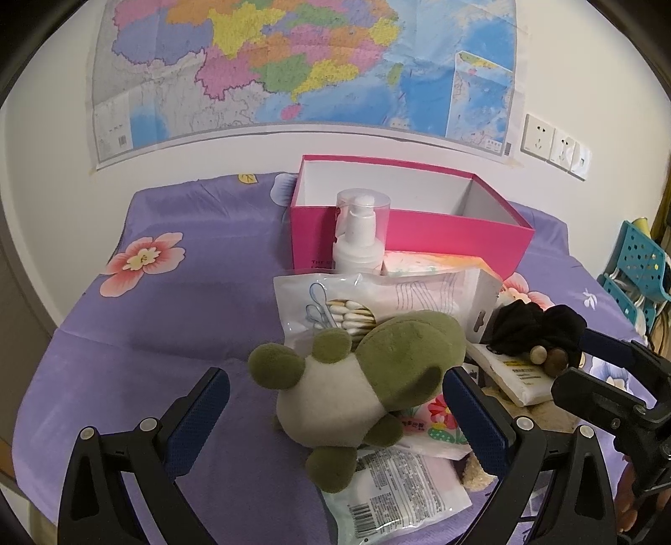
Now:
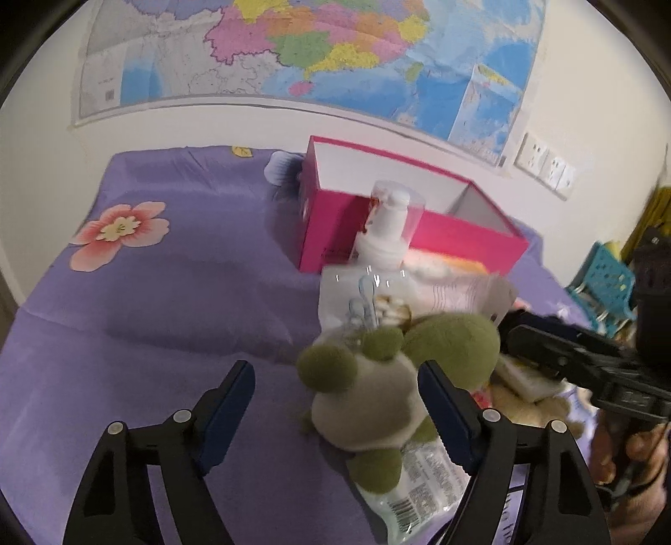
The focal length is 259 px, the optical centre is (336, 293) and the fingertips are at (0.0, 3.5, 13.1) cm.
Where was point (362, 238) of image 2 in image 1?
[335, 247]
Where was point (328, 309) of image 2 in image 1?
[289, 315]
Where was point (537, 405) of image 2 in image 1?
[532, 410]
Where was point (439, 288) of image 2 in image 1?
[403, 288]
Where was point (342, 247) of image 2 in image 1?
[327, 258]
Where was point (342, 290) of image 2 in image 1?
[297, 297]
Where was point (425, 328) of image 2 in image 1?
[378, 329]
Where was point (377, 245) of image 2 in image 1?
[350, 252]
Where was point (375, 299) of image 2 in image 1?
[329, 304]
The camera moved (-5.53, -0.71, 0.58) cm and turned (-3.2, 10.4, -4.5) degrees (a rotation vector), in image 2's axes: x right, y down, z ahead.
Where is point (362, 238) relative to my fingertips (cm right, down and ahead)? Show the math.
Same point in image 1: (335, 247)
Lens distortion: small
Without the rotation = (335, 247) rotated by (3.2, -10.4, 4.5) degrees = (292, 229)
Parallax in x = 292 − 362 = -70 px
Pixels from centre = 292 − 336 = -44 px
Depth = (focal length × move right − pixels from centre × move ahead) ÷ parallax = (259 × (-5.53) − (-44) × 0.58) ÷ (-70) = (-1432.27 − (-25.52)) ÷ (-70) = -1406.75 ÷ (-70) = 20.1 cm
Right of the camera = (x − centre x) × depth ÷ focal length = (362 − 336) × 20.1 ÷ 259 = 2.0 cm
Down from the camera = (y − centre y) × depth ÷ focal length = (238 − 293) × 20.1 ÷ 259 = -4.3 cm
From the fingertips = (right, down, depth) − fingertips = (2.0, -4.3, 20.1) − (0.0, 3.5, 13.1) = (2.0, -7.8, 7.0) cm
Is that point where the fingertips would close? no
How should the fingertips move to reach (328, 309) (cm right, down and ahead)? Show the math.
Same point in image 1: (289, 315)
Lens distortion: small
Without the rotation = (289, 315) rotated by (3.2, -10.4, 4.5) degrees = (237, 295)
Parallax in x = 237 − 328 = -91 px
Pixels from centre = 237 − 336 = -99 px
Depth = (focal length × move right − pixels from centre × move ahead) ÷ parallax = (259 × (-5.53) − (-99) × 0.58) ÷ (-91) = (-1432.27 − (-57.42)) ÷ (-91) = -1374.85 ÷ (-91) = 15.1 cm
Right of the camera = (x − centre x) × depth ÷ focal length = (328 − 336) × 15.1 ÷ 259 = -0.5 cm
Down from the camera = (y − centre y) × depth ÷ focal length = (309 − 293) × 15.1 ÷ 259 = 0.9 cm
From the fingertips = (right, down, depth) − fingertips = (-0.5, 0.9, 15.1) − (0.0, 3.5, 13.1) = (-0.5, -2.6, 2.0) cm
Is that point where the fingertips would close? no
